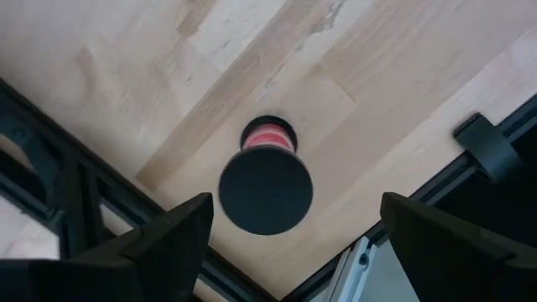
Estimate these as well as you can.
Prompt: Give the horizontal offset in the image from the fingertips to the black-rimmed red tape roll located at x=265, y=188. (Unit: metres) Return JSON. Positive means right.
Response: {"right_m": -0.013}

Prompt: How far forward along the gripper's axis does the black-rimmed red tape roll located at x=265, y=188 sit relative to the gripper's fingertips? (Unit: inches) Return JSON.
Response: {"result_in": 0.8}

